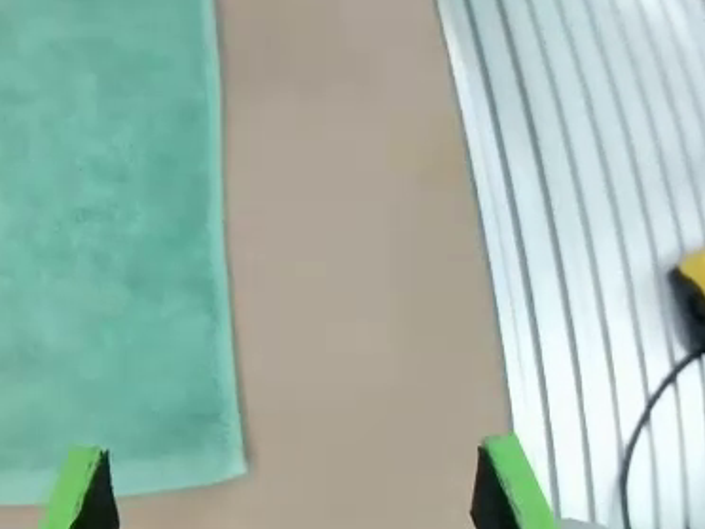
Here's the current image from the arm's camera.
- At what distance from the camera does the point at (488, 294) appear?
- 36.5 centimeters
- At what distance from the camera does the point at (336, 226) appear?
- 36.3 centimeters
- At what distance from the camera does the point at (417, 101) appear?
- 38.4 centimeters
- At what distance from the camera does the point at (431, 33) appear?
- 39.5 centimeters
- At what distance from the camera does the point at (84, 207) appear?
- 34.7 centimeters
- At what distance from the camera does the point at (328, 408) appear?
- 34.3 centimeters
